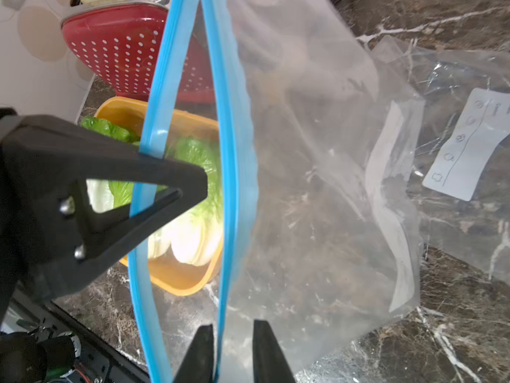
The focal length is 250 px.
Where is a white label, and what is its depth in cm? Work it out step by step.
Position in the image: (492, 110)
Edge pixels: (446, 193), (501, 92)
Size in the image = sqrt((501 - 446)^2 + (193 - 92)^2) = 115 px
Actual size ≈ 14.5 cm
Depth = focal length * actual size / size in the image = 250 * 14.5 / 115 = 31.5 cm
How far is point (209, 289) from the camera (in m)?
0.41
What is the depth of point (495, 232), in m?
0.30
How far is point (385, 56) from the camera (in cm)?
39.3
